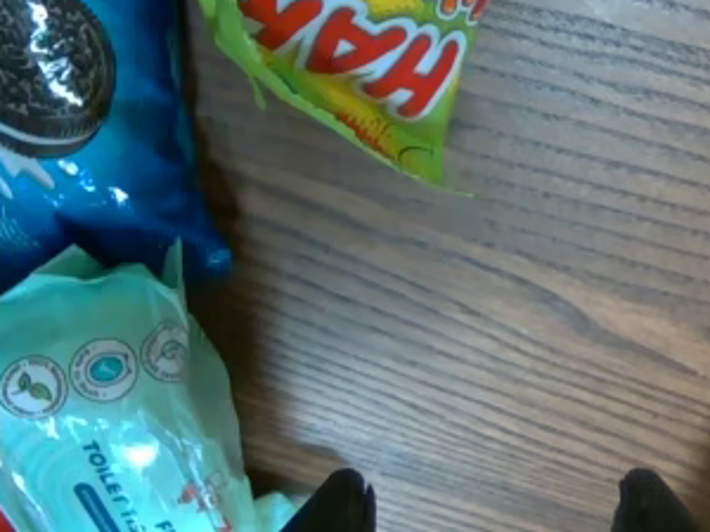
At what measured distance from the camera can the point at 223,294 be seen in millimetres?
227

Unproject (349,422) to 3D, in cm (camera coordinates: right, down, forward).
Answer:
(-0.1, 4.8, 24.0)

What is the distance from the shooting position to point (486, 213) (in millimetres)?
213

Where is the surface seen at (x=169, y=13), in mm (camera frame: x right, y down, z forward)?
(-42, -59, 187)

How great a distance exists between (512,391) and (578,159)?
74 millimetres

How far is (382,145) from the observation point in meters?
0.191

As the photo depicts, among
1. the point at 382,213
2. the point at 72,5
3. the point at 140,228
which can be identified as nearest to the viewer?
the point at 72,5

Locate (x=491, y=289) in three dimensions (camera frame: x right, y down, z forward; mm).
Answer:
(40, 7, 221)

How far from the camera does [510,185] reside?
0.210 meters

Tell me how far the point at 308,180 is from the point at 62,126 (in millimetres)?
63

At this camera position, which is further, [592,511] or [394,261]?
[592,511]

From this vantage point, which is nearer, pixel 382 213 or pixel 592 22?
pixel 592 22

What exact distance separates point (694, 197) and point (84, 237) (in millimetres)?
159

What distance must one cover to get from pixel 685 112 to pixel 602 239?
1.67 inches

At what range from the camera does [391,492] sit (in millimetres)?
249

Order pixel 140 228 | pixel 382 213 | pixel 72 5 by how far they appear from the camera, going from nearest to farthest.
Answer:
pixel 72 5 < pixel 140 228 < pixel 382 213

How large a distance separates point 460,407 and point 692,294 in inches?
3.08

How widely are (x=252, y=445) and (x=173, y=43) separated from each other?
12.2cm

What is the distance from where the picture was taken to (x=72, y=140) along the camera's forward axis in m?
0.176

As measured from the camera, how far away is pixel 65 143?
0.579ft

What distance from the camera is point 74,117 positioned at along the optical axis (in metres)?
0.174

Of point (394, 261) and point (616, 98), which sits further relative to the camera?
point (394, 261)

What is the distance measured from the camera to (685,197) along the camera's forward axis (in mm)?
207
